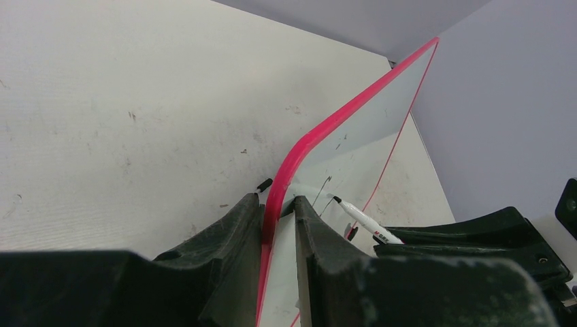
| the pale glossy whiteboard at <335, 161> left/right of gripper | right |
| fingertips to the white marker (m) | 0.13 |
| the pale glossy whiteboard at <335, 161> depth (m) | 0.18 |
